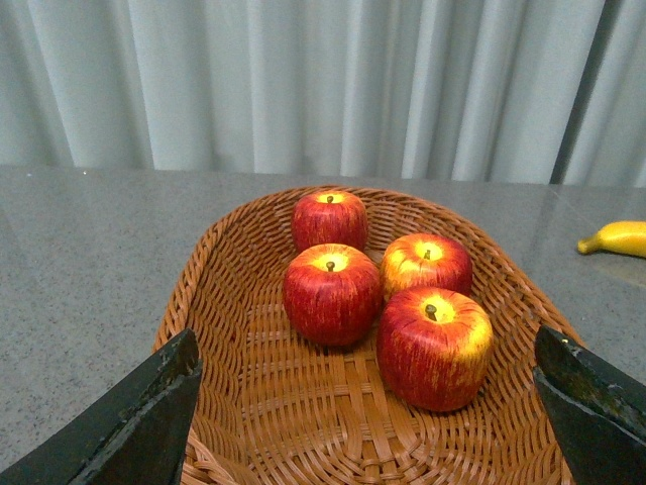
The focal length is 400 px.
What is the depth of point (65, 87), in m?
0.599
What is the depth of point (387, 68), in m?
0.600
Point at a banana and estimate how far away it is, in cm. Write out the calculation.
Location: (617, 236)
Edges: (611, 252), (613, 222)
Size in the image = √((613 − 611)² + (252 − 222)²) = 30 px
Physical size ≈ 3.4 cm
Distance from the camera = focal length × physical size ÷ size in the image = 400 × 3.4 ÷ 30 = 45.3 cm
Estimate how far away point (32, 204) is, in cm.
53.7
